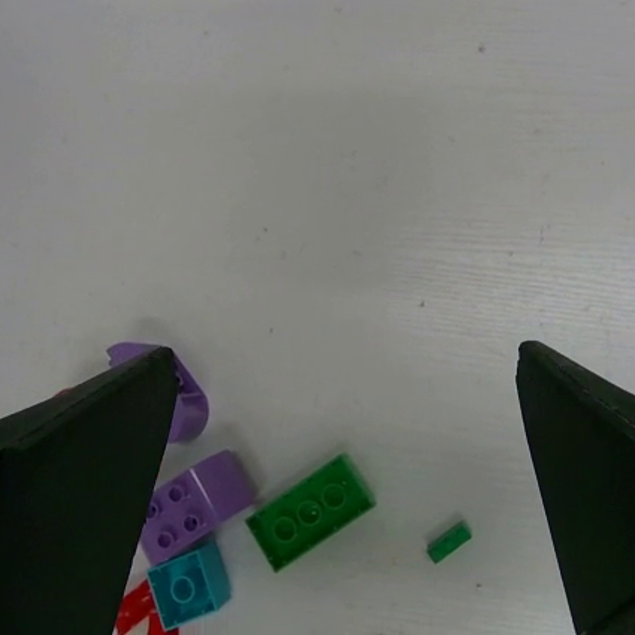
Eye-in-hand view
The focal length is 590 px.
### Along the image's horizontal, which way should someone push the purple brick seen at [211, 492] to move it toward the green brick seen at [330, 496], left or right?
right

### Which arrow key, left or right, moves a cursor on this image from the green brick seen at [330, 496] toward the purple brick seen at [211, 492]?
left

